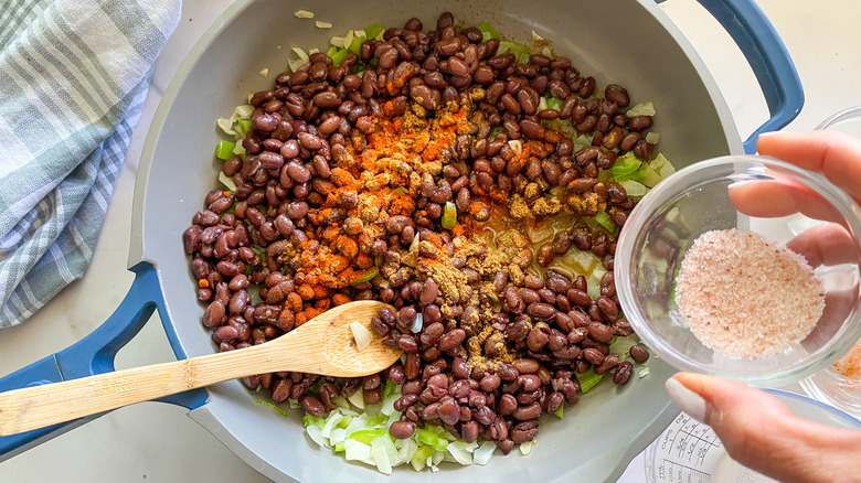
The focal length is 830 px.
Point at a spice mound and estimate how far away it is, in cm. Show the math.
Position in the image: (747, 294)
Opposite edges: (680, 271), (818, 319)
Size in pixels = sqrt((818 - 680)**2 + (319 - 271)**2) = 146 px
Physical size ~ 4.6 cm
Distance from the camera = focal length * physical size / size in pixels = 830 * 4.6 / 146 = 26.2 cm
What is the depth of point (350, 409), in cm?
33.3
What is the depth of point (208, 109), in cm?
33.4
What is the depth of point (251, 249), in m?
0.336
